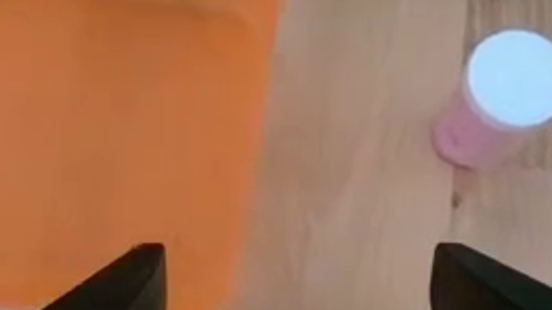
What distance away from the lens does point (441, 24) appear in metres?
0.254

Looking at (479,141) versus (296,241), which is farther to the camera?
(296,241)

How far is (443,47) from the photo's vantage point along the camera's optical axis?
25.2 cm

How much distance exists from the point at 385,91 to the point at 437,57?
23 millimetres

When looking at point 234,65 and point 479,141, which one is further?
point 234,65

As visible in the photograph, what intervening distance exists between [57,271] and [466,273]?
17.7 centimetres

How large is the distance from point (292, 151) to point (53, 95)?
92 millimetres

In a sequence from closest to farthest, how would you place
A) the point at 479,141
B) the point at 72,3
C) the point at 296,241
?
the point at 479,141 < the point at 296,241 < the point at 72,3

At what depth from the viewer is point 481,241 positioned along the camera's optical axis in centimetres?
23.6

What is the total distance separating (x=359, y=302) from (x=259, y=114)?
7.5cm

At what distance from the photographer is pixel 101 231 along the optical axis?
23.8 centimetres

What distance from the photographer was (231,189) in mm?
241

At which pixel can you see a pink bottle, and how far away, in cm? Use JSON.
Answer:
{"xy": [504, 97], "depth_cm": 18.2}

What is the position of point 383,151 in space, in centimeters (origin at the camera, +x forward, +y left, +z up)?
(24.3, -3.7, 0.1)

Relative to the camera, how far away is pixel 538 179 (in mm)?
240

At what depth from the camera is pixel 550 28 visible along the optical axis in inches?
9.97

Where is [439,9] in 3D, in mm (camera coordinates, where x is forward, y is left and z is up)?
(255, -60, 54)

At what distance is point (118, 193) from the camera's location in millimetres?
241
